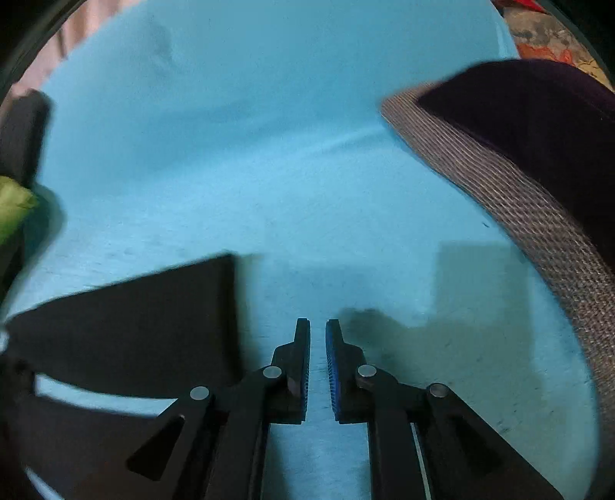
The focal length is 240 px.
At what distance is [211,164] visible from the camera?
1.184ft

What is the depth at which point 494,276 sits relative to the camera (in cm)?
15.9

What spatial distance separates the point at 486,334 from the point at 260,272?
18.1cm

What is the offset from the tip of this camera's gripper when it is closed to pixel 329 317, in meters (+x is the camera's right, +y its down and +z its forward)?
(0.009, -0.001, 0.027)

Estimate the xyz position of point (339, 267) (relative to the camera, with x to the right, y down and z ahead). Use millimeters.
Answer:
(20, 3, 184)

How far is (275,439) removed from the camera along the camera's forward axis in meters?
0.106

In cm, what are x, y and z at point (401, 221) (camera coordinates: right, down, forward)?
(8.4, -4.0, 21.3)

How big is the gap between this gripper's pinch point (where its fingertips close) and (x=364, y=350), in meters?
0.036

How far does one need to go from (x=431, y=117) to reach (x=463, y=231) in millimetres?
173

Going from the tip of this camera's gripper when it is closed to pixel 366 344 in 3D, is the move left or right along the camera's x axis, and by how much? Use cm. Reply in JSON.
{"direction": "right", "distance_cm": 3.2}

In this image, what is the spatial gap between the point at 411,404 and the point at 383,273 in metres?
0.120

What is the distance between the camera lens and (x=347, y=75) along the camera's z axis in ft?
0.995

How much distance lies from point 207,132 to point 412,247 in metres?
0.375

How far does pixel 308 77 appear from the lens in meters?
0.303

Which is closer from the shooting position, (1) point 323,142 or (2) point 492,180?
(2) point 492,180

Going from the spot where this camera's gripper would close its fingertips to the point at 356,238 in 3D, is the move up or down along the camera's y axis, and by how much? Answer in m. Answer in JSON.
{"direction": "up", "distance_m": 0.058}

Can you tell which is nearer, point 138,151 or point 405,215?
point 405,215

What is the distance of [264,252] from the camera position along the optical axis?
202 millimetres

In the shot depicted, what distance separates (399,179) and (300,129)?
0.200m

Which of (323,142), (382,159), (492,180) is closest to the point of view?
(492,180)

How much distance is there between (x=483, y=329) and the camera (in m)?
0.133

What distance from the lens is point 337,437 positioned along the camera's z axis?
0.105 metres

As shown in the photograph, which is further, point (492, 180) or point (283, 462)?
point (492, 180)

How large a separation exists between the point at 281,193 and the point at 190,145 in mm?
238

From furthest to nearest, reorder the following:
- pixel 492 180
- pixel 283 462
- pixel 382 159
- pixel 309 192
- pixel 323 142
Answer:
pixel 323 142 → pixel 382 159 → pixel 309 192 → pixel 492 180 → pixel 283 462

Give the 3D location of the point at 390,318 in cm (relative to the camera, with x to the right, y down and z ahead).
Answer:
(5.2, 3.7, 15.1)

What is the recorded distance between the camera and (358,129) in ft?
1.162
